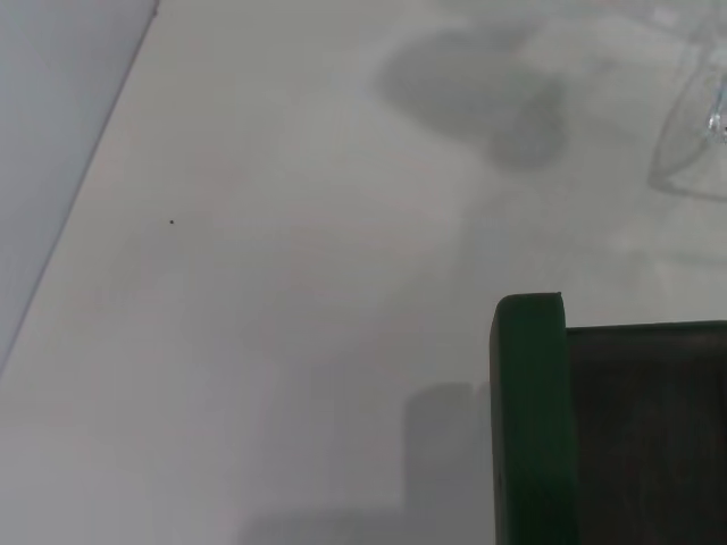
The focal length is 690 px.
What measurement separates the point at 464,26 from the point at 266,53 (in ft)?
0.367

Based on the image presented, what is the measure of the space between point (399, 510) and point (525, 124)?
7.63 inches

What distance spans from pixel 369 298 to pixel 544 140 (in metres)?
0.115

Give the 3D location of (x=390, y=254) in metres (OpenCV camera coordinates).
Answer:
(0.017, -0.011, 0.344)

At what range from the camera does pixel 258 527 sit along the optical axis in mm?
324

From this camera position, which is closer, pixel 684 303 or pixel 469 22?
pixel 684 303

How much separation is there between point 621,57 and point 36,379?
34.4 cm

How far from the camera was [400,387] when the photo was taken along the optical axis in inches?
12.75

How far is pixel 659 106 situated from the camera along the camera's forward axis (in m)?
0.328

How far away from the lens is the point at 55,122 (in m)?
0.372

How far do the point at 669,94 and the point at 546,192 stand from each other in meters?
0.072

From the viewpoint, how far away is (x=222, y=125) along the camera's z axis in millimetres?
391

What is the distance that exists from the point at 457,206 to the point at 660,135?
98 millimetres

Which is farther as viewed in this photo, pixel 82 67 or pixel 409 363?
pixel 82 67

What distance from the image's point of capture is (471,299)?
1.071 feet

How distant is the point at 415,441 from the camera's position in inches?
12.41

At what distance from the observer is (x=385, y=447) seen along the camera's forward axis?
318 mm

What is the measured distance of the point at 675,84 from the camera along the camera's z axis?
12.94 inches

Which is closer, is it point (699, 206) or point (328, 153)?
point (699, 206)

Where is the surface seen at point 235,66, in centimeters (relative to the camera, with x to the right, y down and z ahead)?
(-6.9, -12.1, 39.9)

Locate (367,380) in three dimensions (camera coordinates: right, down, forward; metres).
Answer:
(0.005, 0.050, 0.329)
